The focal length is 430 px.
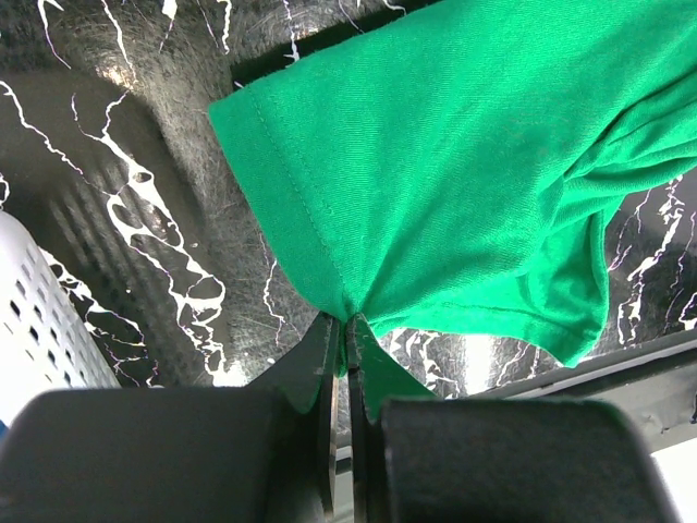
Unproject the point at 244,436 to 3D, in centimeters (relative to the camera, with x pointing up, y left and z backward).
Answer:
(-1.7, 1.0, -4.2)

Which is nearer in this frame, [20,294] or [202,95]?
[20,294]

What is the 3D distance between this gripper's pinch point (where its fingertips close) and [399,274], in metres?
0.040

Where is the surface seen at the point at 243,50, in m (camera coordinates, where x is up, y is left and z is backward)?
(0.084, 0.042, -0.165)

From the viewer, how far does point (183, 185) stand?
18.4 cm

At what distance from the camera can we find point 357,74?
0.157m

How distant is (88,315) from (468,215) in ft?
0.606

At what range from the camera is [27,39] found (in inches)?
5.79

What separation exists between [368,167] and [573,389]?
282 mm

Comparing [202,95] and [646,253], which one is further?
[646,253]

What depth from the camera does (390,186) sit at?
16.9 cm

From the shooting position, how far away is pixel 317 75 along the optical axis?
0.504ft

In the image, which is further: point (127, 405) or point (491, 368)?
point (491, 368)

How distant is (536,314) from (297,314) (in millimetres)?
147

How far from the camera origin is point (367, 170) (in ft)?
0.533

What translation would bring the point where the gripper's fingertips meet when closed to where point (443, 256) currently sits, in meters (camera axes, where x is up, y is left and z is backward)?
(0.023, -0.042, -0.034)

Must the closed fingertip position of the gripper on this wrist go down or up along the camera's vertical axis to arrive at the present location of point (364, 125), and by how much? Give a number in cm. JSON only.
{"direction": "up", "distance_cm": 7.2}

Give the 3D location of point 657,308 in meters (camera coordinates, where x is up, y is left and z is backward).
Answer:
(-0.032, -0.227, -0.310)

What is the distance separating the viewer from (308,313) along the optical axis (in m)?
0.235

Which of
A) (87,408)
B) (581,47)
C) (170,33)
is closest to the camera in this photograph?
(87,408)

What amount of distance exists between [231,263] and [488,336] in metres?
0.172

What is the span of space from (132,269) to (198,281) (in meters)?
0.030

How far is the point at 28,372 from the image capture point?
0.380 feet

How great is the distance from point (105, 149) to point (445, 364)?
228mm

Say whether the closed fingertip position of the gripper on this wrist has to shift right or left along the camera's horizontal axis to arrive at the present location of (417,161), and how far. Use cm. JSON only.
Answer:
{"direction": "right", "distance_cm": 3.0}

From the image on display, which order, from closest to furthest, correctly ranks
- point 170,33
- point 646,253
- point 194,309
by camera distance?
point 170,33 → point 194,309 → point 646,253

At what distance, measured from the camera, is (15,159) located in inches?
6.45
